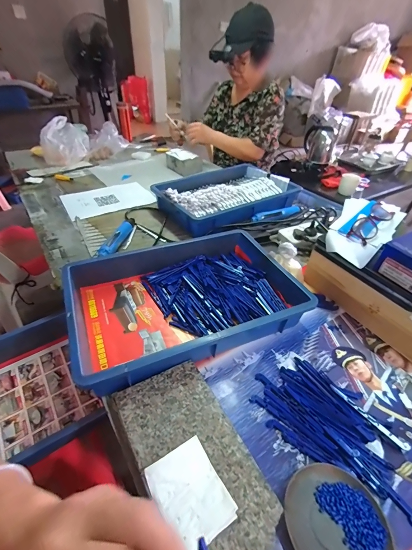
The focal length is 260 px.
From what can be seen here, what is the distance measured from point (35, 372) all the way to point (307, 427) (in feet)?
1.932

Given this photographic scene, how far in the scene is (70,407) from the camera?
54.7 centimetres

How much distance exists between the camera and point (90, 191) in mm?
1018

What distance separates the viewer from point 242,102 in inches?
48.37

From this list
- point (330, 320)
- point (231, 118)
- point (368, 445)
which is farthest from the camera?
point (231, 118)

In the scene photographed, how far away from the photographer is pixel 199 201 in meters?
0.840

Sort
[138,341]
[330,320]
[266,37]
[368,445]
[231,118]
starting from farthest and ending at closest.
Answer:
[231,118]
[266,37]
[330,320]
[138,341]
[368,445]

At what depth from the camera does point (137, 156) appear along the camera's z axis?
133.3 centimetres

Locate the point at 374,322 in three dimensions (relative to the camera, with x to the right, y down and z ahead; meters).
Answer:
(0.340, 0.097, 0.538)

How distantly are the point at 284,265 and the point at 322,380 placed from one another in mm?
266

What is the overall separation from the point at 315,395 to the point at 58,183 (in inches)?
44.96

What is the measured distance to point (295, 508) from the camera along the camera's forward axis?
0.306 m

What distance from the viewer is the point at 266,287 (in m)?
0.591

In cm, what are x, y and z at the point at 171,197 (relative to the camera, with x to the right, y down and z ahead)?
(-10.6, -23.5, 81.2)

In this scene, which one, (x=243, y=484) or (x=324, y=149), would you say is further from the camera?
(x=324, y=149)

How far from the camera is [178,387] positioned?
1.321ft

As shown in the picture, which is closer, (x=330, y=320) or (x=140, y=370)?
(x=140, y=370)

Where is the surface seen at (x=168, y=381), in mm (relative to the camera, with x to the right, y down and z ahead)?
(-59, 169, 409)

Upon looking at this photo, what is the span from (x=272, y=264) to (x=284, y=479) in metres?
0.400

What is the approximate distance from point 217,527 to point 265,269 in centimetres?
46.1

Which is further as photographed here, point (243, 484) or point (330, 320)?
point (330, 320)

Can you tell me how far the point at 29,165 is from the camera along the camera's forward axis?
4.056 feet

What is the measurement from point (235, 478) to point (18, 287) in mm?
974
